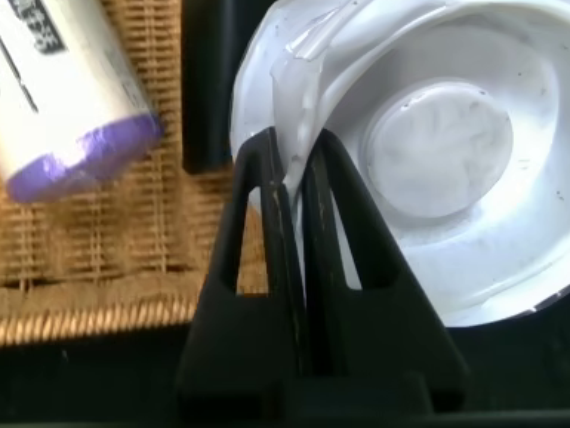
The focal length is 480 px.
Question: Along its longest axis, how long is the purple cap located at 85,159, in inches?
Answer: 2.4 in

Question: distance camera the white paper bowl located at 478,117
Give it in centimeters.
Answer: 12.1 cm

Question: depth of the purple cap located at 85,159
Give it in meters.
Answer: 0.166 m

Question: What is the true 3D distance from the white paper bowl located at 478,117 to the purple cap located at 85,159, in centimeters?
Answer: 12.4 cm

